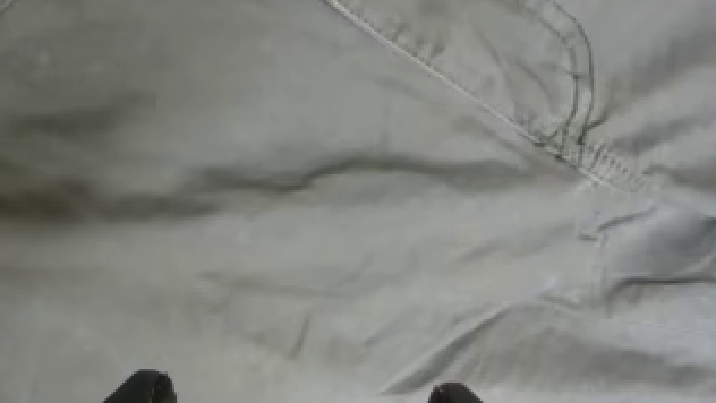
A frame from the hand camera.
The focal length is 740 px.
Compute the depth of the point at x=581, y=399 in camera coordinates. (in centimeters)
35.7
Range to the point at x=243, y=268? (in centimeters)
28.2
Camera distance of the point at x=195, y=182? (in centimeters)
26.0
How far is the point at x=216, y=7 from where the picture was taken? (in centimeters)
23.4
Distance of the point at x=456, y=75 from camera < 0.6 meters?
yes
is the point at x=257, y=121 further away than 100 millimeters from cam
yes
